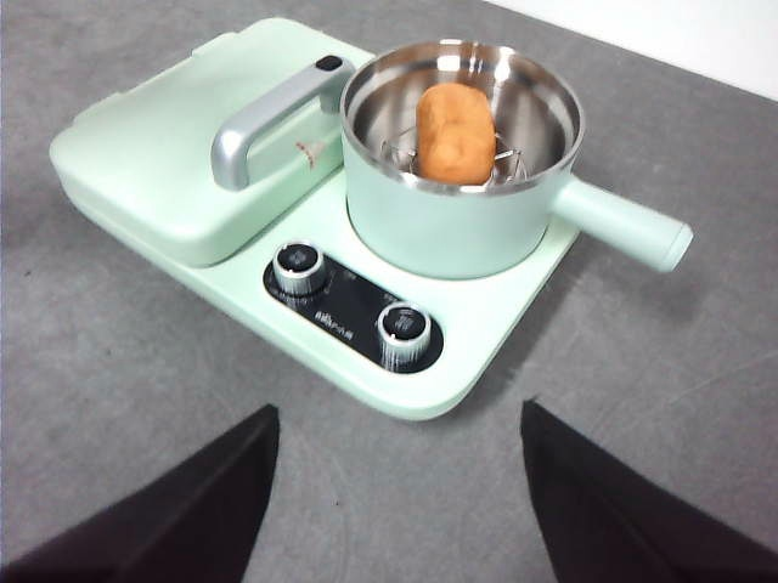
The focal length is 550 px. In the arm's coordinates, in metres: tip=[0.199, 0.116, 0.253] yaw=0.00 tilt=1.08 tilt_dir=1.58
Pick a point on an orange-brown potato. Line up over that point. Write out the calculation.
Orange-brown potato: at (455, 132)
Going straight down, the gripper lands: below the image
Error right in the image ≈ 0.033 m
Error up in the image ≈ 0.244 m
Image right, in the arm's axes = (cos(yaw), sin(yaw)) = (cos(0.00), sin(0.00)) = (1.000, 0.000)
Image up, in the arm's axes = (-sin(yaw), cos(yaw)) = (0.000, 1.000)
Move = error right × image right + error up × image up = 0.033 × (1.000, 0.000) + 0.244 × (0.000, 1.000) = (0.033, 0.244) m
Target = tip + move = (0.199, 0.116) + (0.033, 0.244) = (0.232, 0.360) m
Distance to move = √(0.033² + 0.244²) = 0.246 m
Lined up to begin with (within 0.02 m)? 0.246 ≥ 0.02, so no
